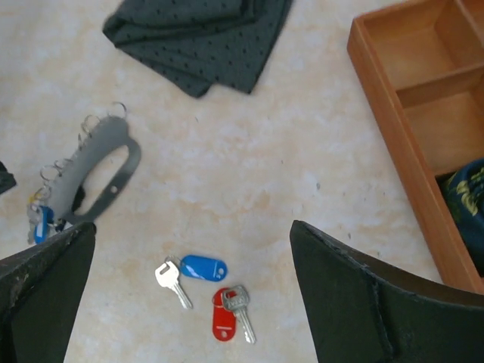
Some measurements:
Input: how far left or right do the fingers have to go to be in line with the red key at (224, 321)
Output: Right by 1.0 inches.
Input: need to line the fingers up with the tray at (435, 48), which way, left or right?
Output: Right.
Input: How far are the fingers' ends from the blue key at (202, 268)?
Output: 7.5 inches.
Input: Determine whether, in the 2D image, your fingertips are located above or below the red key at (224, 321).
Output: Above.
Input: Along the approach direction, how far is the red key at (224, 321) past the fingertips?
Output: 0.8 inches.
